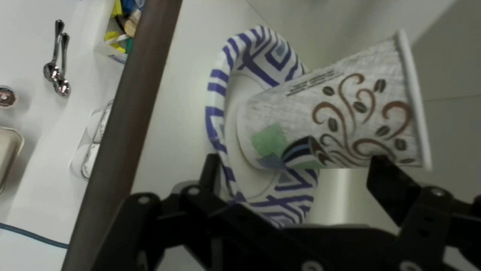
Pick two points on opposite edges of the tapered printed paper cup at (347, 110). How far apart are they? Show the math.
Physical span ≈ 12.3 cm
Opposite edges: (237, 130), (421, 98)
Span in pixels = sqrt((421 - 237)^2 + (130 - 98)^2) = 187 px
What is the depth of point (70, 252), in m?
0.169
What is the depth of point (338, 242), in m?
0.089
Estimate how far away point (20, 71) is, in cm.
64.6
